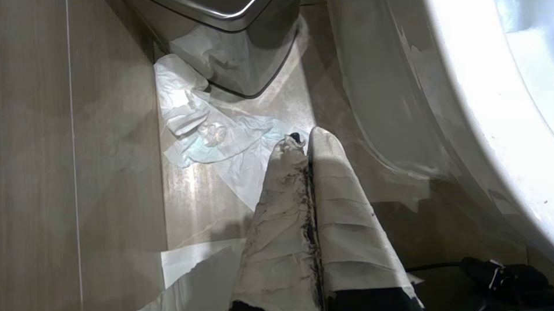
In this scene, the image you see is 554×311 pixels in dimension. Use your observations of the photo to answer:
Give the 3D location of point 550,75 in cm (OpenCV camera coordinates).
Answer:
(30.8, -9.0, 43.6)

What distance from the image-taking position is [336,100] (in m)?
0.754

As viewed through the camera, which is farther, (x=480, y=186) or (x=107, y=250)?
(x=107, y=250)

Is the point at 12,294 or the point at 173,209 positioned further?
the point at 173,209

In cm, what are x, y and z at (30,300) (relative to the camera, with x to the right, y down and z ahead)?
(-21.6, 12.7, 32.3)

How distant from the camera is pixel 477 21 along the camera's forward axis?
0.262m

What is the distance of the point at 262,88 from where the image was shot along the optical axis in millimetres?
735

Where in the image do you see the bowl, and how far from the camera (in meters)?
(478, 96), 0.255 meters

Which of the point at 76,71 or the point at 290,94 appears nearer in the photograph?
the point at 76,71

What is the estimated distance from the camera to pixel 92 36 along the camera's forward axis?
19.10 inches

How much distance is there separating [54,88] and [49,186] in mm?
104

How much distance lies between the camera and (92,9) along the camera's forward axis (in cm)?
49.3

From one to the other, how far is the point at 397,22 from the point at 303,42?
1.588 feet

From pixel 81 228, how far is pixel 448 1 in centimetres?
41.2

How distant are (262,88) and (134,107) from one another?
9.62 inches

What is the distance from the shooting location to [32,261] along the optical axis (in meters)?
0.332

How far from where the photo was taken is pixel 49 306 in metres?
0.348

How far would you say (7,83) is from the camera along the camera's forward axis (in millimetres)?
322
